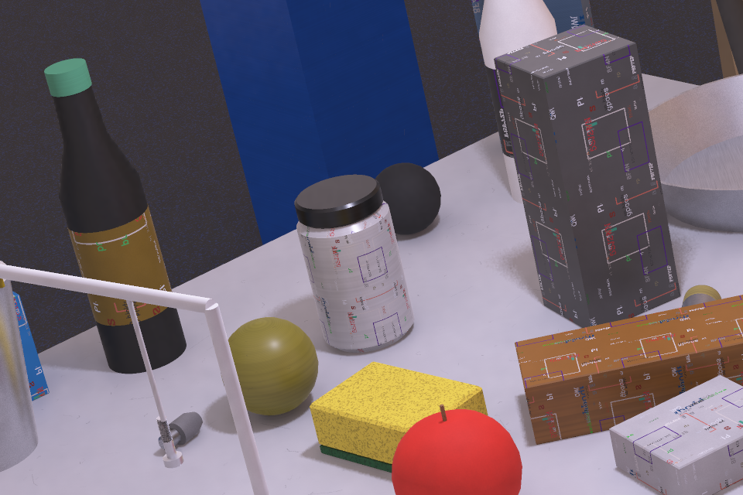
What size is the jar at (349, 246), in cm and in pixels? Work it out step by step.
Real size ≈ 12.5 cm
Edge pixels: (332, 178), (375, 349)
Apparent size = √((375 − 332)² + (349 − 178)²) = 176 px
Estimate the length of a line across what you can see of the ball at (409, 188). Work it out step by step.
Real size ≈ 5.5 cm
Edge pixels: (400, 163), (424, 229)
Apparent size = √((424 − 400)² + (229 − 163)²) = 70 px
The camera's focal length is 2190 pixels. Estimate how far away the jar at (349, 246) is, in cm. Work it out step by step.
Distance from the camera = focal length × real size ÷ apparent size = 2190 × 12.5 ÷ 176 = 155.5 cm
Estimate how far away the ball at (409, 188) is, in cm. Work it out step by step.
Distance from the camera = focal length × real size ÷ apparent size = 2190 × 5.5 ÷ 70 = 172.1 cm
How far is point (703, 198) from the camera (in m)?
1.582
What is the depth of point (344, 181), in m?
1.548
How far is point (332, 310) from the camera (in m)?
1.540
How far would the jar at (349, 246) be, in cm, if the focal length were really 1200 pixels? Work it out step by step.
Distance from the camera = focal length × real size ÷ apparent size = 1200 × 12.5 ÷ 176 = 85.2 cm
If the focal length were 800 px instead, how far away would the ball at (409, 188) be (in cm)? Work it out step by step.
Distance from the camera = focal length × real size ÷ apparent size = 800 × 5.5 ÷ 70 = 62.9 cm
